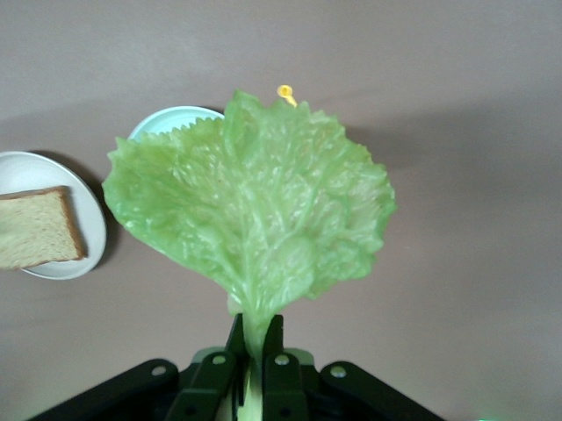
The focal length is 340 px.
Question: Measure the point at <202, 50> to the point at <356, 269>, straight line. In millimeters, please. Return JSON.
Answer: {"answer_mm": 365}

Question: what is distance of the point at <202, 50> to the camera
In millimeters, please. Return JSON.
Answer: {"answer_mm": 404}

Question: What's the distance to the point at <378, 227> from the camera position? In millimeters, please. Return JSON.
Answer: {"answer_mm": 140}

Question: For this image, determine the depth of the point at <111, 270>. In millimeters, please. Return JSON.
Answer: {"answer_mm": 535}

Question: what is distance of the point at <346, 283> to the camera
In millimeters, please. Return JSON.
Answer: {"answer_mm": 509}

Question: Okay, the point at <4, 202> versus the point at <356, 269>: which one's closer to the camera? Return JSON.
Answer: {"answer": "point at <356, 269>"}

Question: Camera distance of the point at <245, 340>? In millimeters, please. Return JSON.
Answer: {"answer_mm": 136}

